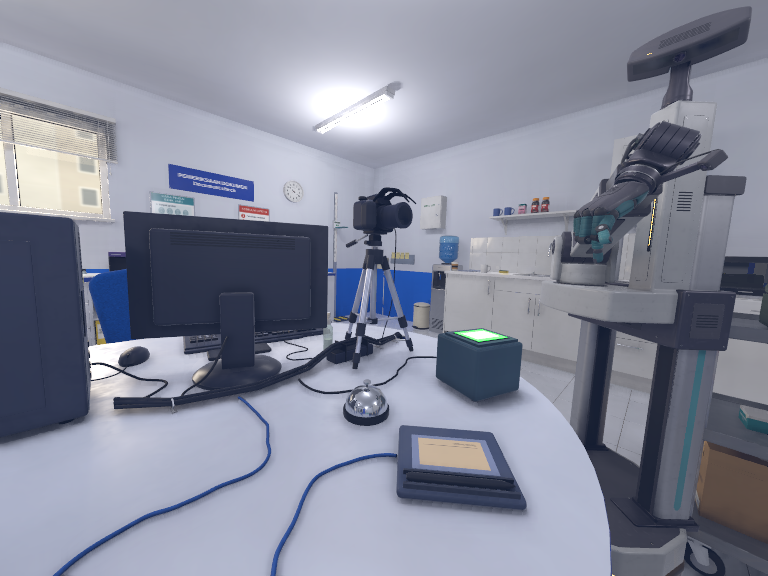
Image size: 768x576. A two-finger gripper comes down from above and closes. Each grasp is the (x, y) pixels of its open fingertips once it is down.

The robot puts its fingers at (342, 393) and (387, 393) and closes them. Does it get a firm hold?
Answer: No

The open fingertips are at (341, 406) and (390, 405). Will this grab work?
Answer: Yes

